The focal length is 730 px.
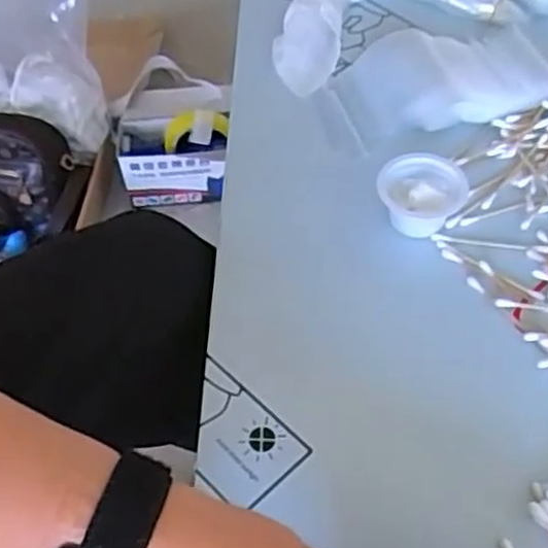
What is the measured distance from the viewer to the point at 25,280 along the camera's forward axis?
41.8 centimetres

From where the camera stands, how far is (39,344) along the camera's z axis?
41.3cm

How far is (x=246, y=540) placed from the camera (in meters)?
0.271

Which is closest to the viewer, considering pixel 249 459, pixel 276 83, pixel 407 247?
pixel 249 459

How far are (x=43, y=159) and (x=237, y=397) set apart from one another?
27.49 inches

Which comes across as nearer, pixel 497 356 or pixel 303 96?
pixel 497 356

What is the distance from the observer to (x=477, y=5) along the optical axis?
0.571 metres

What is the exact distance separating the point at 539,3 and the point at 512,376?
1.066 ft

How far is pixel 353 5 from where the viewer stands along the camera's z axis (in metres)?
0.595

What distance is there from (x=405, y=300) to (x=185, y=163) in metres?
0.662

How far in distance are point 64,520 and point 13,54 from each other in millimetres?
904

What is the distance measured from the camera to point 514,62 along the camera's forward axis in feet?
1.665

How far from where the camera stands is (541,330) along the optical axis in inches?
15.88

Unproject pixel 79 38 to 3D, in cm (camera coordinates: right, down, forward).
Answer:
(-24.8, -30.1, 98.0)

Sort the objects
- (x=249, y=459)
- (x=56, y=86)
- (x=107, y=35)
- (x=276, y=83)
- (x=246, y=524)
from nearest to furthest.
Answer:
(x=246, y=524), (x=249, y=459), (x=276, y=83), (x=56, y=86), (x=107, y=35)

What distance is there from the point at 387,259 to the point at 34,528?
27.3 centimetres

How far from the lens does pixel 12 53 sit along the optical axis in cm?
101.9

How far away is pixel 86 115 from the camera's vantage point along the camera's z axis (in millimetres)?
1059

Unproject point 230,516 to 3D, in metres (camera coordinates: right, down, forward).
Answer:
(-0.017, 0.094, 0.277)

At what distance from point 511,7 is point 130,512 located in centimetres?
48.2

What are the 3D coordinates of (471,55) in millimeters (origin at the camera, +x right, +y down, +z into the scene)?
(139, -153, 515)

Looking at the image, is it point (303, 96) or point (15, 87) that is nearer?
point (303, 96)
